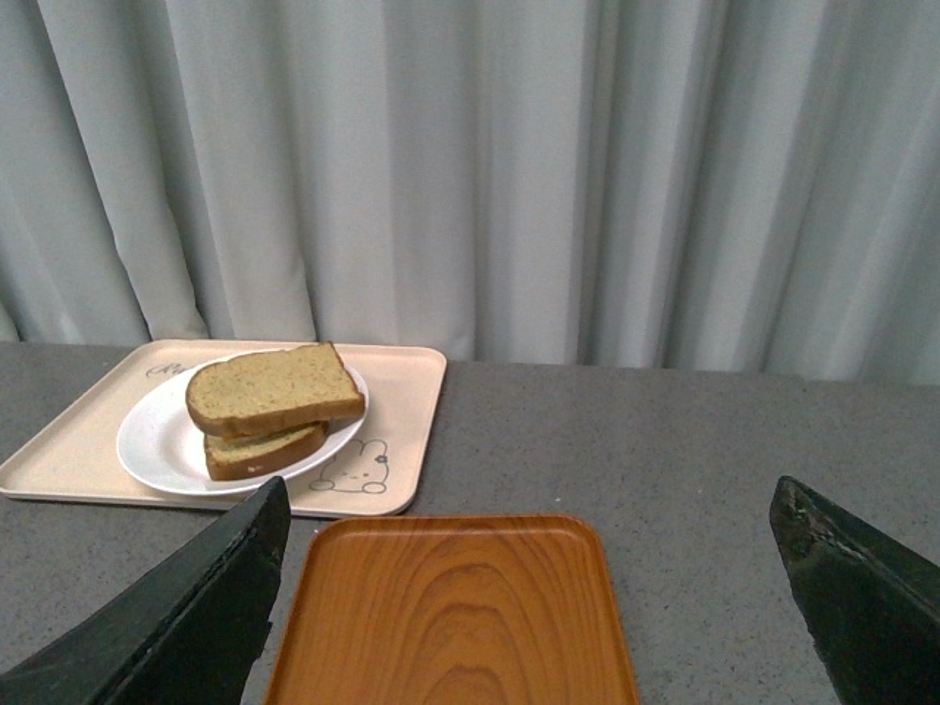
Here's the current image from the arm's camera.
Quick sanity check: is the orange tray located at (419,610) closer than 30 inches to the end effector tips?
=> Yes
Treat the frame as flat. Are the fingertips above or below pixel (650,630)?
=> Above
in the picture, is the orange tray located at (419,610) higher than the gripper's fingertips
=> No
